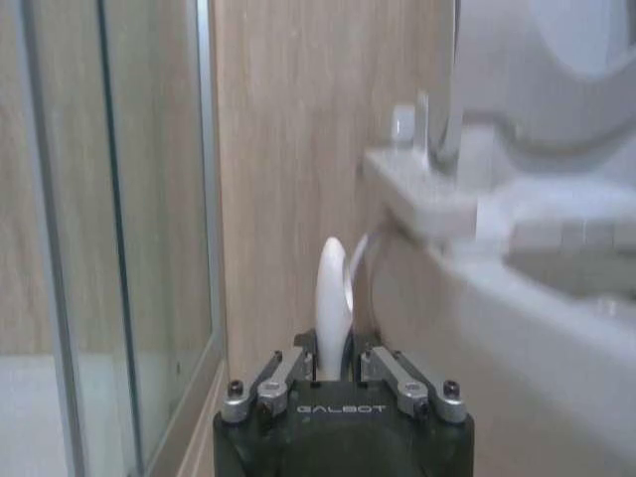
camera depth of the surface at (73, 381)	31.8 cm
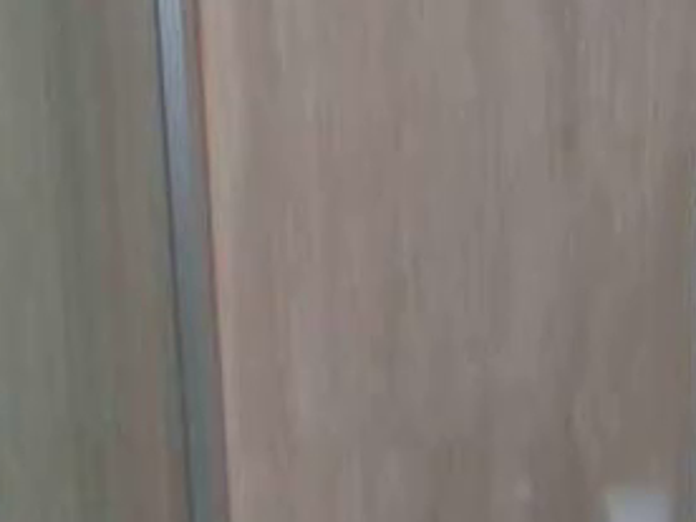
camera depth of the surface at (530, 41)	79.8 cm
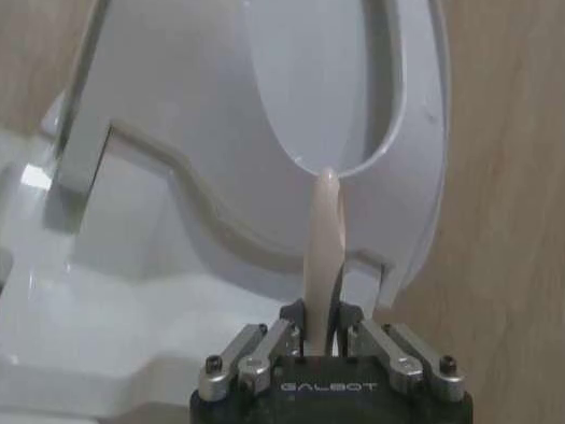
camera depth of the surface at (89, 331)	26.0 cm
